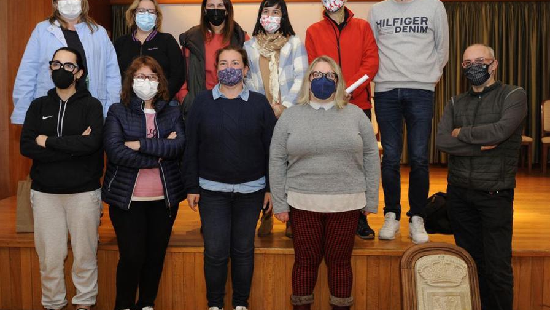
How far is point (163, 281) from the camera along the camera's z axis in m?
3.23

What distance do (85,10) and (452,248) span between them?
2.32 m

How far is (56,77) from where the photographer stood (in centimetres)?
272

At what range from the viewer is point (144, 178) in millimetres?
2763

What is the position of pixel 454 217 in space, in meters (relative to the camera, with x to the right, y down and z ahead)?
(0.92, 0.32, 2.87)

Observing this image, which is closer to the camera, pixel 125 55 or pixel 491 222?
pixel 491 222

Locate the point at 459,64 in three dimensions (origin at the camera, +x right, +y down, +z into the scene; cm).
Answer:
(264, -130, 804)

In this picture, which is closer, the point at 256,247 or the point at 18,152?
the point at 256,247

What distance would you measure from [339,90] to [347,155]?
315 millimetres

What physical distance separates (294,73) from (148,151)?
90 cm

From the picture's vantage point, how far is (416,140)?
10.3ft

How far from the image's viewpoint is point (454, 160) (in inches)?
112

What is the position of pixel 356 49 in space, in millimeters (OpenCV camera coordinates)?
(449, -577, 3068)

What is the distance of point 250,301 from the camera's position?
3200mm

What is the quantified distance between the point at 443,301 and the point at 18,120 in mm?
2374

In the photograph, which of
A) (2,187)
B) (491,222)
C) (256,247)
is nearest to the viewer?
(491,222)

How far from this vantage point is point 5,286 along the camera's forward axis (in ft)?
10.8

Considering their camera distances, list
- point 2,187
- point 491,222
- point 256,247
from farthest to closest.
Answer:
1. point 2,187
2. point 256,247
3. point 491,222

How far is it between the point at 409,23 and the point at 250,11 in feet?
15.9

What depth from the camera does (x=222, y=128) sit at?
2.70 meters

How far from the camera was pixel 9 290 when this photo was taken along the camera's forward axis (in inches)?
130

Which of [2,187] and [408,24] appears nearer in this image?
[408,24]

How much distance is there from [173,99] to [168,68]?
179 mm
